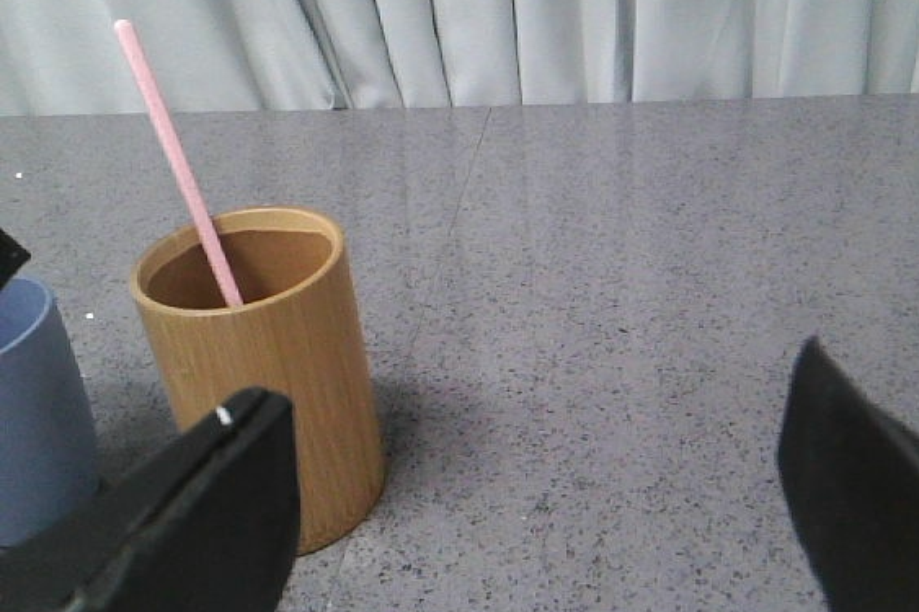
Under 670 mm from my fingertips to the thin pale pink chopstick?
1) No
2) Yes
2)
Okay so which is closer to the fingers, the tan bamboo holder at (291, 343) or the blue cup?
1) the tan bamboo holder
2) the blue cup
1)
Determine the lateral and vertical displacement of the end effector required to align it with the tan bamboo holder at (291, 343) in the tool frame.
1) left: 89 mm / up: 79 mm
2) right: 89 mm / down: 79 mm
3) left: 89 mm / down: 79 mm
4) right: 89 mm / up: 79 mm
3)
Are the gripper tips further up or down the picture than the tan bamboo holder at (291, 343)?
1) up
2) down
2)
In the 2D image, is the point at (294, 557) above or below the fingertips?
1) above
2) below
2)
